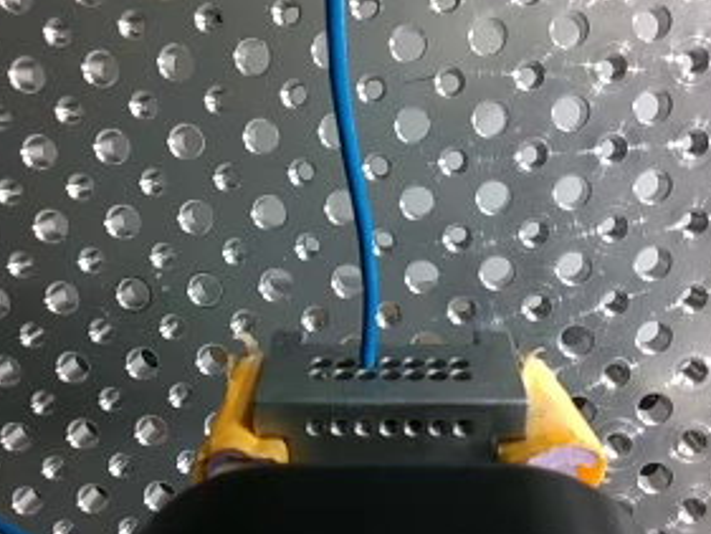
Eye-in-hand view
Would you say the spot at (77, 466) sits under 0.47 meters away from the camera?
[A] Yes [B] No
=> A
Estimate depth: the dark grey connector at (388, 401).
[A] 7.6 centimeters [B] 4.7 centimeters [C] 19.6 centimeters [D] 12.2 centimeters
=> D
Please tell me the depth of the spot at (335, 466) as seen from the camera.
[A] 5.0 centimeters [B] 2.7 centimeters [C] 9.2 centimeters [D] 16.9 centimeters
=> C
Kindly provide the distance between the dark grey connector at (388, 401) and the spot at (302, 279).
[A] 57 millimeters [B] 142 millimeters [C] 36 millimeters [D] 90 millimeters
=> D
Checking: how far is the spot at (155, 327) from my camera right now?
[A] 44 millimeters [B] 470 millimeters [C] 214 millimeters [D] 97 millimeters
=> C
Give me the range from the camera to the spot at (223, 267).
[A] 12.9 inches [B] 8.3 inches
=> B
